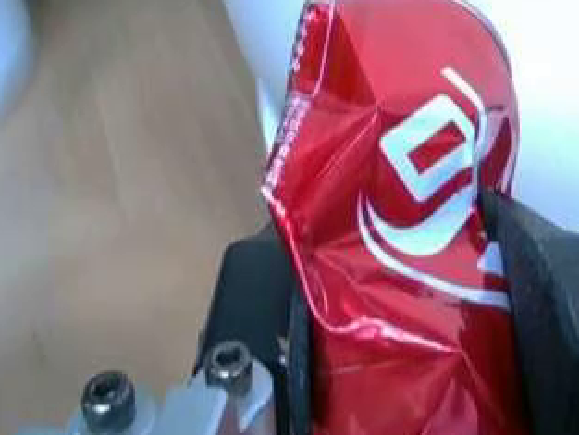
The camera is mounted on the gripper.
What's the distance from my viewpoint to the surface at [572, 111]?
Approx. 23.9 centimeters
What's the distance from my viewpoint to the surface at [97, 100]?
Approx. 72.2 centimeters
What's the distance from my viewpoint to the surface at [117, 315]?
Approx. 53.2 centimeters
